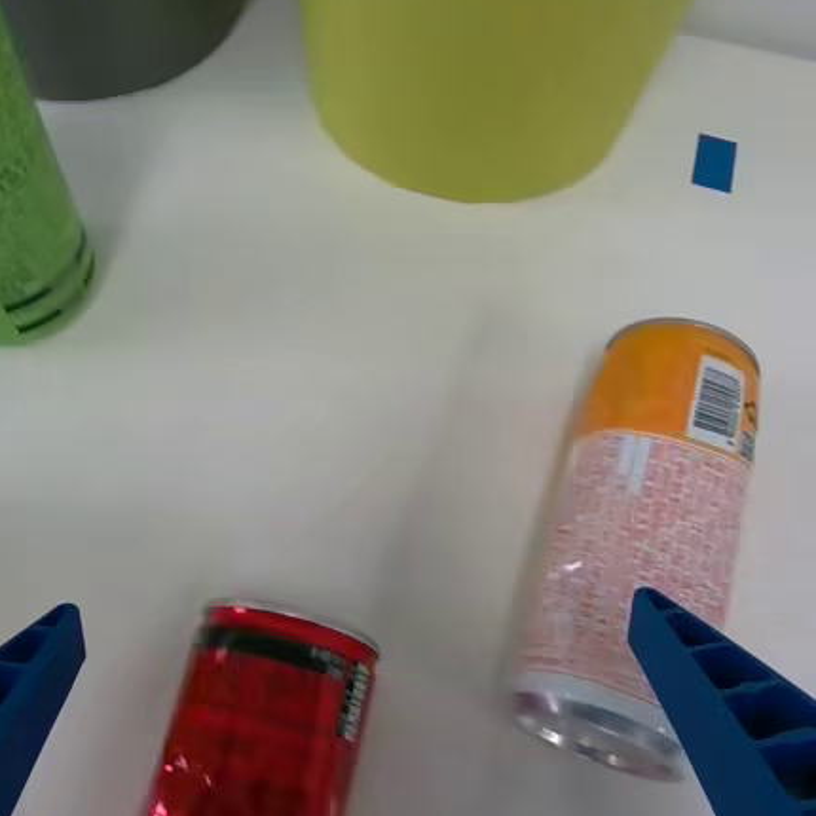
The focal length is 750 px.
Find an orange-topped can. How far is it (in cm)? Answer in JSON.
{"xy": [638, 555], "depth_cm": 20.6}
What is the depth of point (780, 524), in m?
0.264
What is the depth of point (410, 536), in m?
0.257
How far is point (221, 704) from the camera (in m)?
0.180
